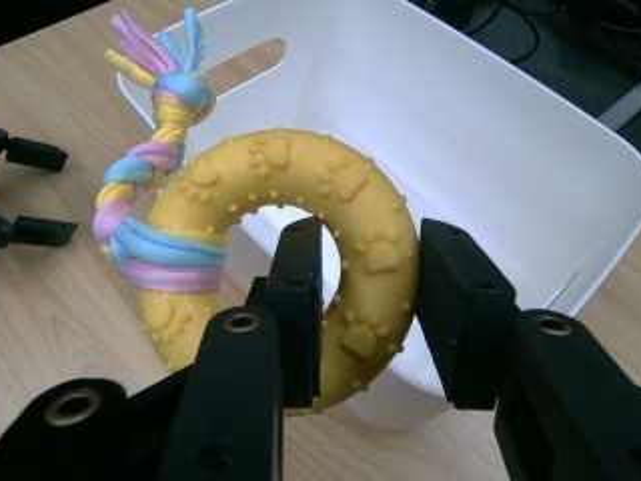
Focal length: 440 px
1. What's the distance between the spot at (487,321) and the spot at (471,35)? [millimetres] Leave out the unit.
1699
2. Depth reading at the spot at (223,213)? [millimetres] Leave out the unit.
100
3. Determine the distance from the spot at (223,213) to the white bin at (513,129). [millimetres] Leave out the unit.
228
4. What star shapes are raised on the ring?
They're paw prints, not stars
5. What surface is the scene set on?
It is set on a light wood-grain tabletop.
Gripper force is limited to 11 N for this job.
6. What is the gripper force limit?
11 N
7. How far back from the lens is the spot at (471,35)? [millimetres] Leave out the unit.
1515
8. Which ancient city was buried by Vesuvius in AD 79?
Pompeii
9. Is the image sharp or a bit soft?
A bit soft
